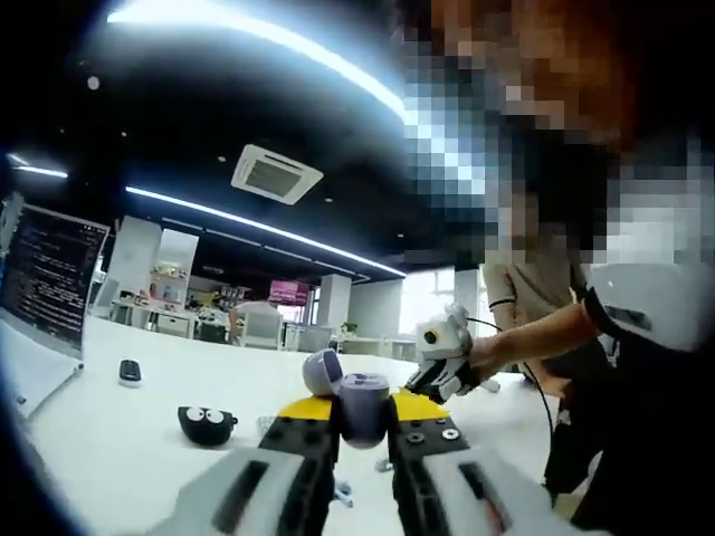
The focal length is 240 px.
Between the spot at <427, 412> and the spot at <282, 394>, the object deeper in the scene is the spot at <282, 394>.
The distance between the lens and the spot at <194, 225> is 397.6 centimeters.
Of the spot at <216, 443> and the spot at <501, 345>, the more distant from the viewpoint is the spot at <501, 345>.
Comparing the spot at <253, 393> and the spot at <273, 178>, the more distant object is the spot at <273, 178>.
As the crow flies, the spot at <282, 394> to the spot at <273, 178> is 259.5 centimeters.
